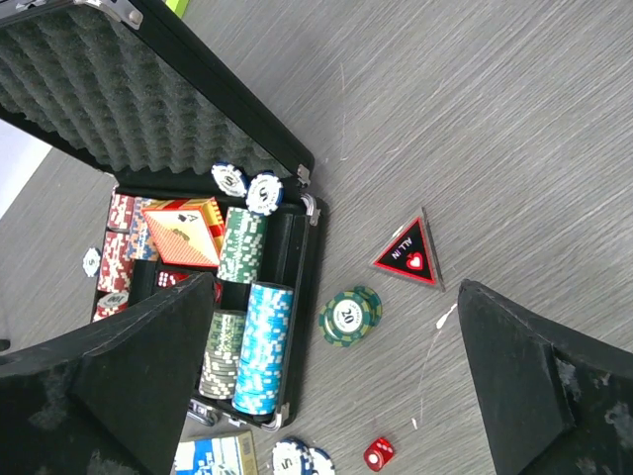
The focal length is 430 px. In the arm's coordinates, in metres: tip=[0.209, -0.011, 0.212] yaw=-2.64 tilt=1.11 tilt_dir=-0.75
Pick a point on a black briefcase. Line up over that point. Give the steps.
Black briefcase: at (93, 71)
Spot straight below the gripper: (478, 293)
Offset right in the picture: about -0.211 m
Offset up in the picture: about 0.149 m
Picture right, in the arm's axes = (cos(yaw), sin(yaw)) = (cos(-2.64), sin(-2.64)) = (-0.877, -0.481)
Picture up, in the arm's axes = (-sin(yaw), cos(yaw)) = (0.481, -0.877)
Move = offset right * picture right + offset up * picture up = -0.211 * (-0.877, -0.481) + 0.149 * (0.481, -0.877) = (0.257, -0.029) m
Target = tip + move = (0.209, -0.011) + (0.257, -0.029) = (0.466, -0.040) m
Distance to move = sqrt(0.257^2 + (-0.029)^2) = 0.259 m
Lined up already (within 0.02 m)? 0.259 >= 0.02, so no
